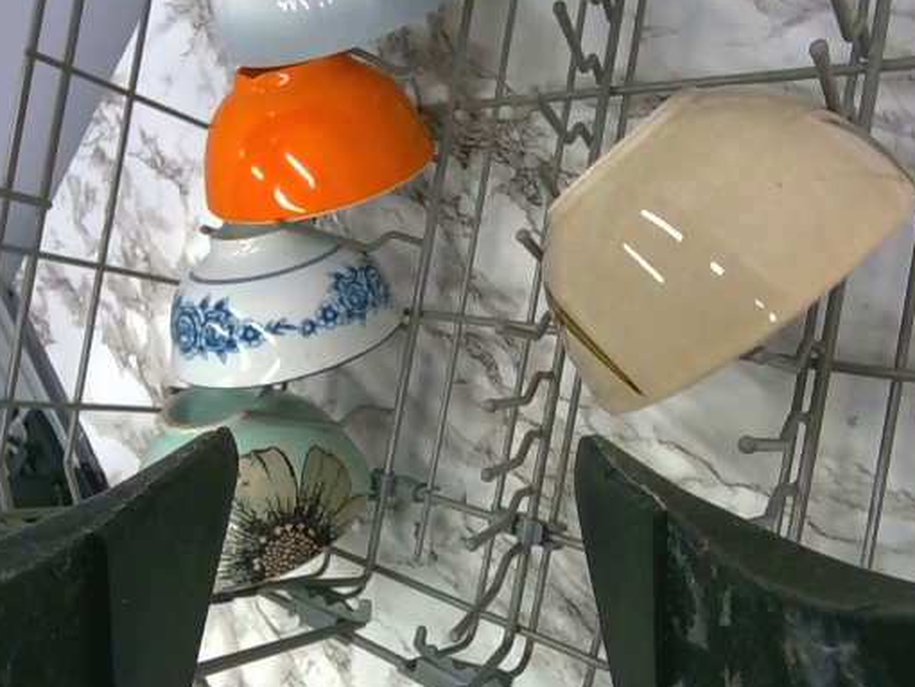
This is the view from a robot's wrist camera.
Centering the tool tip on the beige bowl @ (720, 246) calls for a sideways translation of 8 cm right.
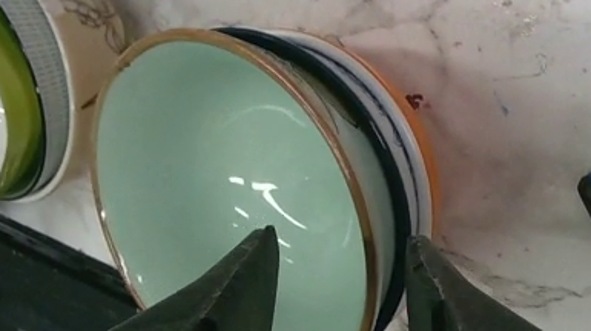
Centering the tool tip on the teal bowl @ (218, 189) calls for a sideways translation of 5 cm left.
